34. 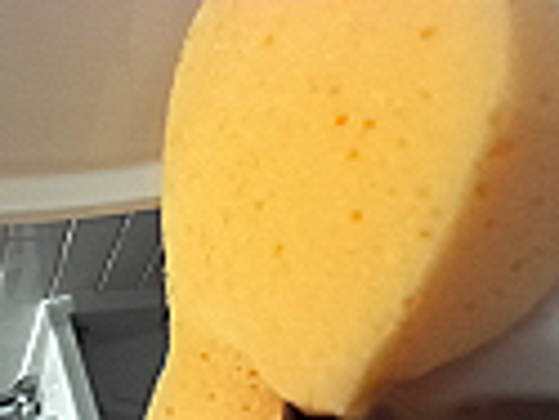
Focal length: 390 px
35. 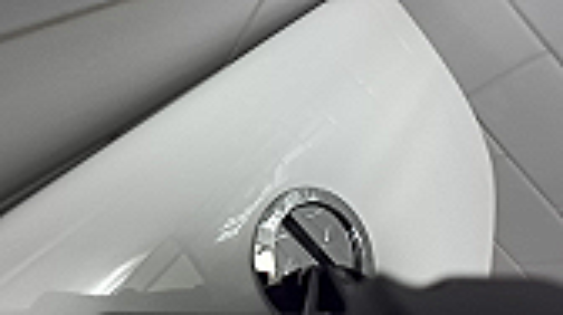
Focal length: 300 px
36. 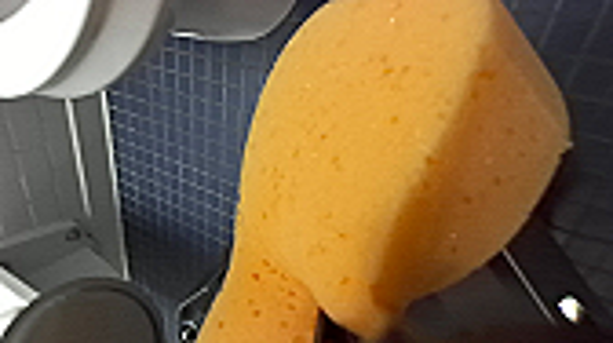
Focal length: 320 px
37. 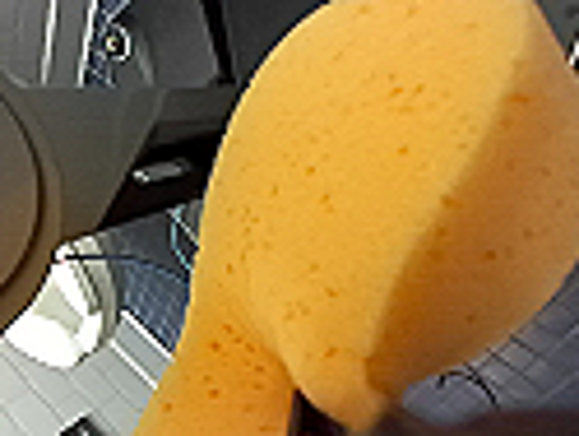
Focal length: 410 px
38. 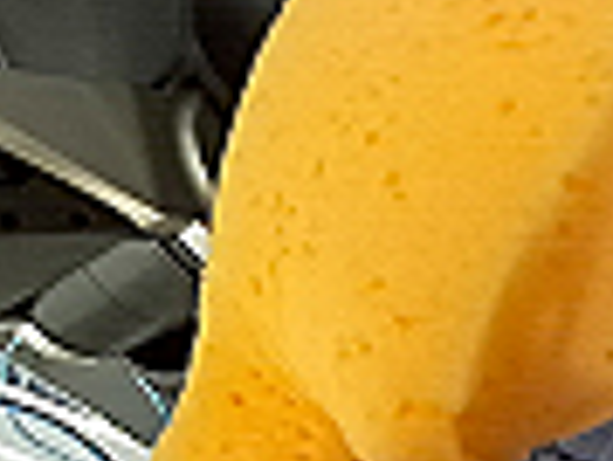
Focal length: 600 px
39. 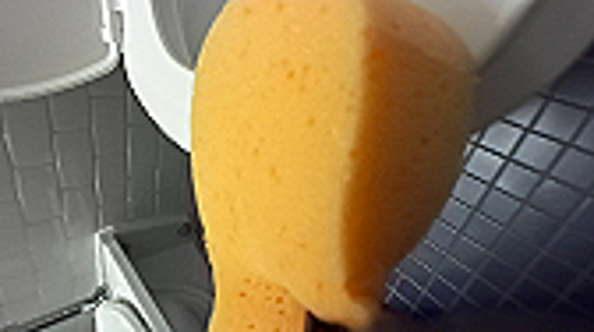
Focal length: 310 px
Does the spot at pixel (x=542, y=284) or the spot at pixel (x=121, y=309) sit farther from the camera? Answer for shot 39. The spot at pixel (x=121, y=309).
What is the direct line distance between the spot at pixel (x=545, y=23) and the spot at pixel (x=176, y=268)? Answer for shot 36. 1.191 meters.
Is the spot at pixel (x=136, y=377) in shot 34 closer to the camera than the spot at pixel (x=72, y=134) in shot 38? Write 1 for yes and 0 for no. 0
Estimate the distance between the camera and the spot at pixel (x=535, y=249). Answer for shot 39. 0.476 meters.
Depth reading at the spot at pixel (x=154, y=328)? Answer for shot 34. 0.820 meters.
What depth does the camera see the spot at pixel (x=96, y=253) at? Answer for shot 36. 1.087 meters.
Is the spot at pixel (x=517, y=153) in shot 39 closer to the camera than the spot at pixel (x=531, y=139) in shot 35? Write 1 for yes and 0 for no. 0
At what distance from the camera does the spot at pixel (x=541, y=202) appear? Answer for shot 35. 0.325 meters.
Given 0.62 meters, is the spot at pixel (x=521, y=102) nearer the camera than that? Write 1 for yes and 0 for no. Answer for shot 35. 1
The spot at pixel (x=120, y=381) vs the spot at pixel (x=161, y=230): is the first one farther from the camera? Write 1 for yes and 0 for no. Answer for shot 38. 1
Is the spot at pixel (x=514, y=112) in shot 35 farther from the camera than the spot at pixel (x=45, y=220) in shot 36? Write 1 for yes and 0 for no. 0
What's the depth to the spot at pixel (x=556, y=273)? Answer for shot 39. 0.462 meters.
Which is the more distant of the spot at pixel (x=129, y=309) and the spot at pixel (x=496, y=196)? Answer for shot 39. The spot at pixel (x=129, y=309).
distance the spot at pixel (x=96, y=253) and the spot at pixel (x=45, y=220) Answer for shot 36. 0.198 meters.
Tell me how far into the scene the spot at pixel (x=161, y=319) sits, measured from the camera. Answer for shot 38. 0.376 meters.
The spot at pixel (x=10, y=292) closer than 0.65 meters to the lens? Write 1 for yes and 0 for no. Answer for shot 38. 1
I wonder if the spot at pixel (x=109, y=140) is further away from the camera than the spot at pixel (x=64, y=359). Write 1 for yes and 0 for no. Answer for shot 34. 0
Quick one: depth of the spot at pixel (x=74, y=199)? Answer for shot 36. 1.016 meters.
